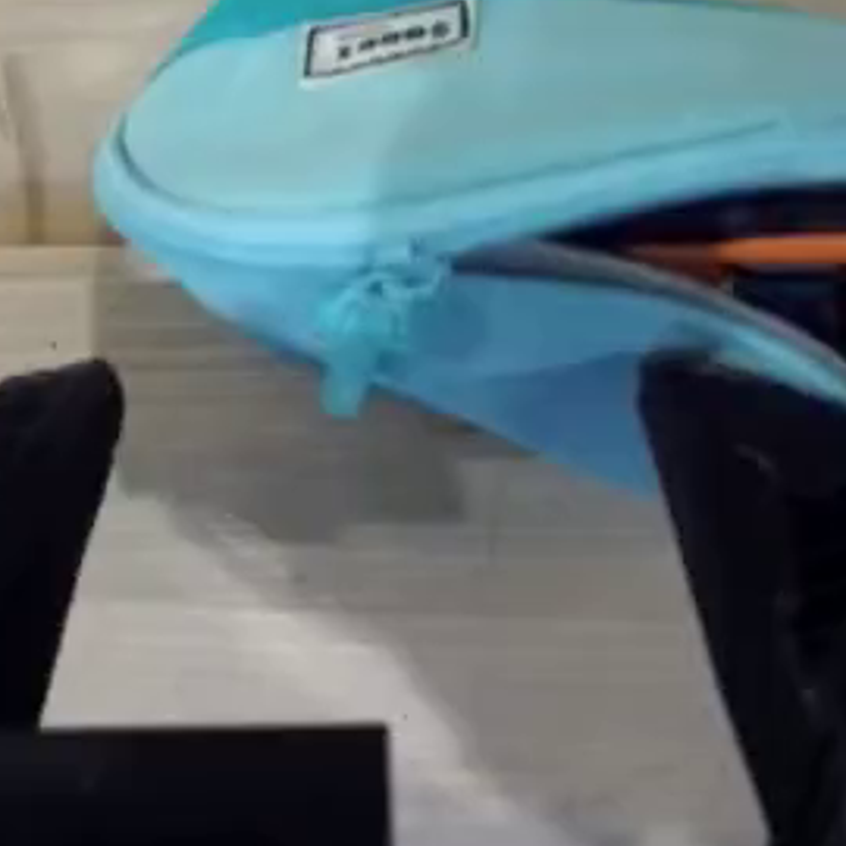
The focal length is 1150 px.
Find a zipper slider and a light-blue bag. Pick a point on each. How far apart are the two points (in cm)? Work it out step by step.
Zipper slider: pixel (368, 311), depth ≈ 19.3 cm
Light-blue bag: pixel (390, 123), depth ≈ 19.7 cm
Difference across the image ≈ 3.3 cm
Depth difference = 19.7 - 19.3 = 0.4 cm
Straight-line distance = sqrt(difference across the image^2 + depth difference^2) = sqrt(3.3^2 + 0.4^2) = 3.3 cm
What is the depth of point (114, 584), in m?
0.292
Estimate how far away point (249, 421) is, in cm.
28.1
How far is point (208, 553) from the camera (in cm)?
28.8
